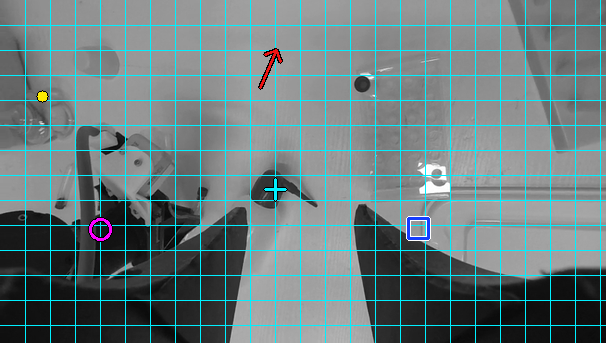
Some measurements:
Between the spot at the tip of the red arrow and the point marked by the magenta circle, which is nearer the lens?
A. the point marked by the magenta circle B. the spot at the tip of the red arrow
A.

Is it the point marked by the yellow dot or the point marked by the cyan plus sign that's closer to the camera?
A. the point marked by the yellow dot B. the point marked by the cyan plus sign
B.

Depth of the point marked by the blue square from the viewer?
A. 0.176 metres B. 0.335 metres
B.

